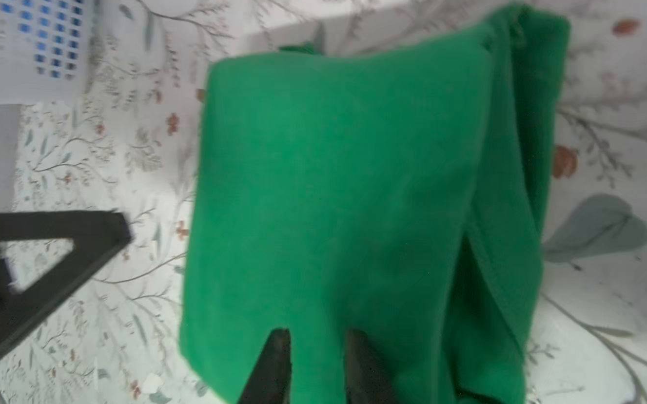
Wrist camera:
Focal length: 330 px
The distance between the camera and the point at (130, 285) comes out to 292 millimeters.
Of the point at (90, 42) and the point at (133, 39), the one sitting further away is the point at (90, 42).
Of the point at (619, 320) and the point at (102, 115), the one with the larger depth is the point at (102, 115).
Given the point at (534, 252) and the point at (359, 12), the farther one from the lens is the point at (359, 12).
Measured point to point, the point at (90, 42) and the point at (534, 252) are 428 millimeters apart.
